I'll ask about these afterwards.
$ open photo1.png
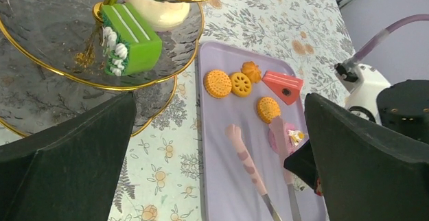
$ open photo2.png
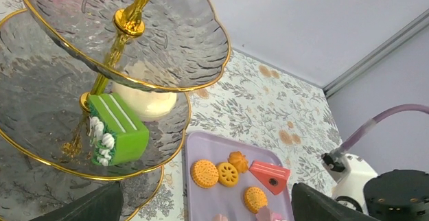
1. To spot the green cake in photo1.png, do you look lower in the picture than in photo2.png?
No
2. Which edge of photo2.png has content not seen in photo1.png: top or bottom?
Top
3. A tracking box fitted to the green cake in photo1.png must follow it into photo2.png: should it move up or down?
Down
